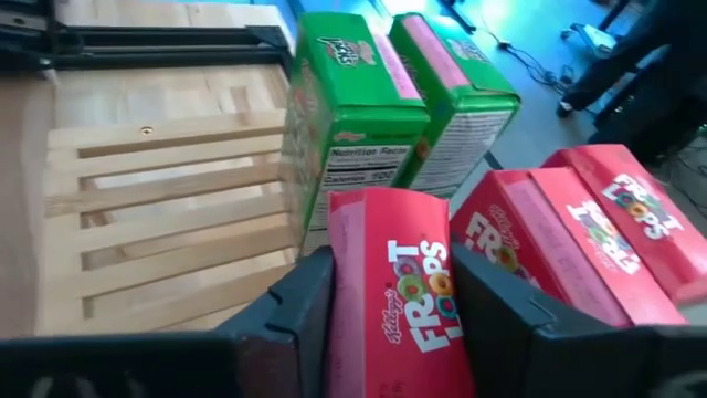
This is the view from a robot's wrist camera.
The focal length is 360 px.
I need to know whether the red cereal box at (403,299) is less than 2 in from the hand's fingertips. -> yes
